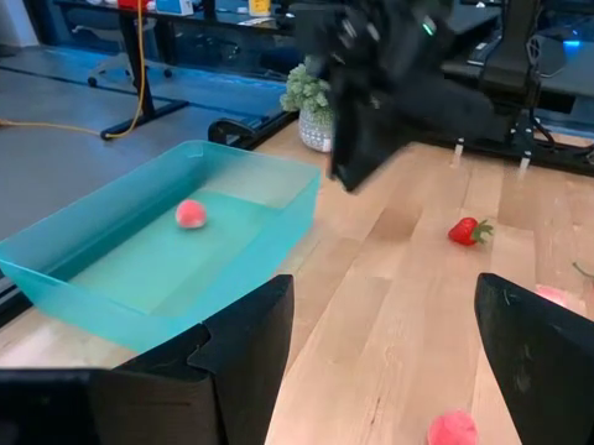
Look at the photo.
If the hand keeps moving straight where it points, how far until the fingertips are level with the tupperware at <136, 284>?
24.3 cm more.
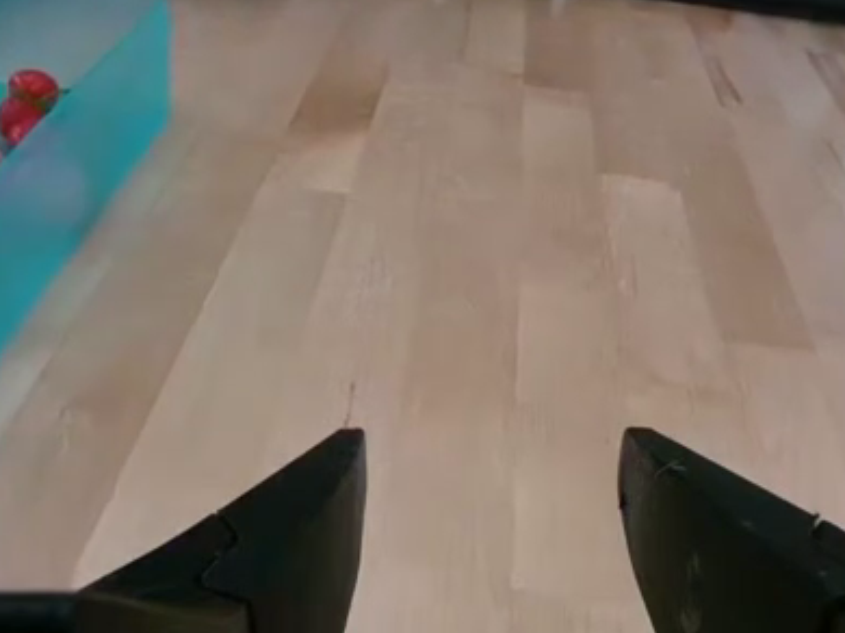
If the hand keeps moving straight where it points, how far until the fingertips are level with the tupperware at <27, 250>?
18.3 cm more.
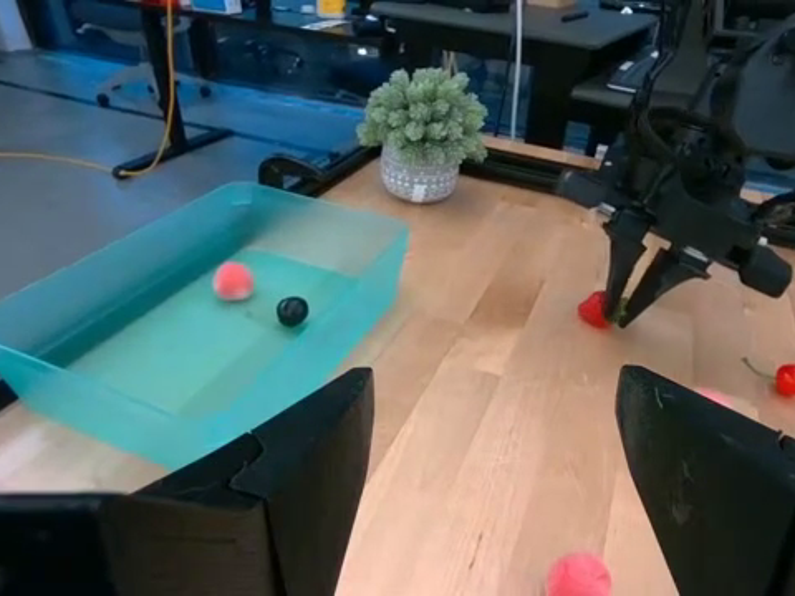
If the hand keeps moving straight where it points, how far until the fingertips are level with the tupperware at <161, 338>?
28.0 cm more.
